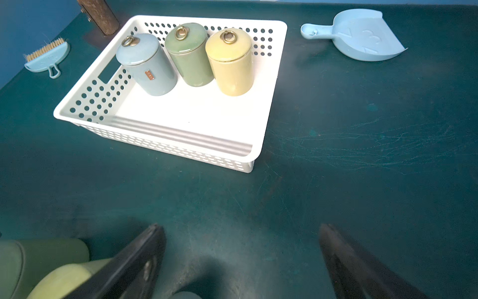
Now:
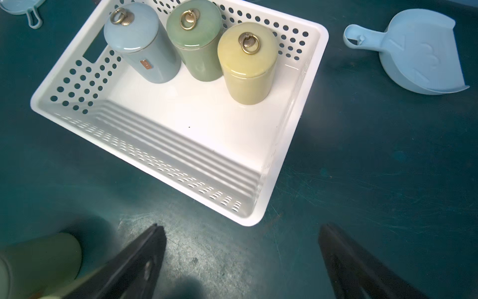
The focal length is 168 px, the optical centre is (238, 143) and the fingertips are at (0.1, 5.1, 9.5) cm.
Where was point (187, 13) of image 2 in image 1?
[180, 29]
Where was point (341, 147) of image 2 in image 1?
[322, 111]
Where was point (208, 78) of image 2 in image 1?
[200, 81]
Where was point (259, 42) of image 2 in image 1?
[235, 35]
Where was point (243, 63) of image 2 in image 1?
[226, 51]
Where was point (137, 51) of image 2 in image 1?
[142, 62]
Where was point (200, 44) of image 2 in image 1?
[190, 48]
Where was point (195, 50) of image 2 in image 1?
[187, 54]
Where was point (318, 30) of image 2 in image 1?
[279, 25]
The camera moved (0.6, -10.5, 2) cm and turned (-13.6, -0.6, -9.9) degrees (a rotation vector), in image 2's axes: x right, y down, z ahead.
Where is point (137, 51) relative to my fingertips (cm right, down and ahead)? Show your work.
Match in image 1: (142, 62)
Lens distortion: small
Corrected for the turn = (142, 62) rotated by (13.6, 0.6, 9.9) degrees = (149, -13)
Disparity in y = -13 − 51 = -64 px
Pixels from centre = -13 − 143 = -156 px
Depth = (focal length × move down − pixels from centre × move ahead) / disparity = (168 × (-10.5) − (-156) × 2) / (-64) = (-1764 − (-312)) / (-64) = -1452 / (-64) = 22.7 cm
Right of the camera ≈ -13.8 cm
Down from the camera ≈ -11.6 cm
Offset = (right, down, depth) − fingertips = (-13.8, -11.6, 22.7) − (0.1, 5.1, 9.5) = (-13.9, -16.7, 13.2) cm
Between the fingers? no
